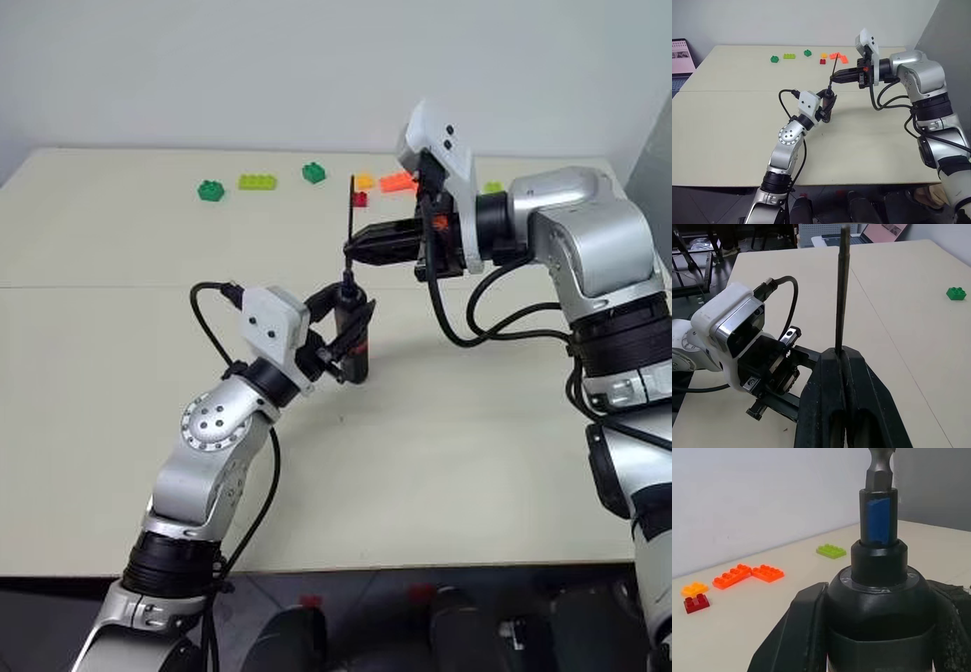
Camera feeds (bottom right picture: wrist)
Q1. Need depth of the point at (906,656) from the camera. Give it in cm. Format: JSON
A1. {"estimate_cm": 8}

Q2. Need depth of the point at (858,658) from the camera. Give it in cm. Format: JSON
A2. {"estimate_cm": 8}

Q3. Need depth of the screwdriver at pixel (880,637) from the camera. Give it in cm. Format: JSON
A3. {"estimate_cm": 7}

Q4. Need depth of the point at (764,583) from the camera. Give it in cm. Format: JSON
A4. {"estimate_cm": 51}

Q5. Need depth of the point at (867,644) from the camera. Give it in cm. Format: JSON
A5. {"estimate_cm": 8}

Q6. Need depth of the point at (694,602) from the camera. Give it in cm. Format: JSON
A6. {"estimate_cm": 46}

